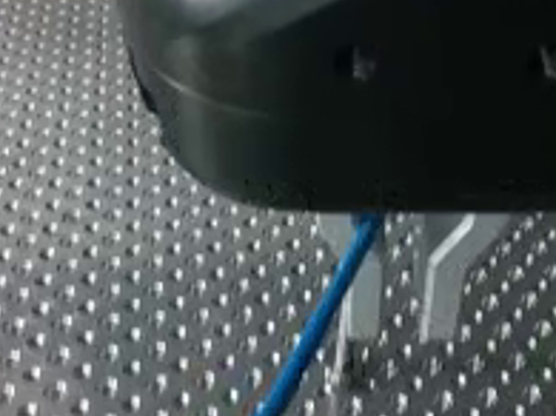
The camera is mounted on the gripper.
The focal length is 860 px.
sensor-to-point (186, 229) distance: 45 centimeters.
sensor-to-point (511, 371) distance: 38 centimeters.
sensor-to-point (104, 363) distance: 37 centimeters.
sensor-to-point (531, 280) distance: 43 centimeters.
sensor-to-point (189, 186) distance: 48 centimeters.
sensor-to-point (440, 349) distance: 39 centimeters.
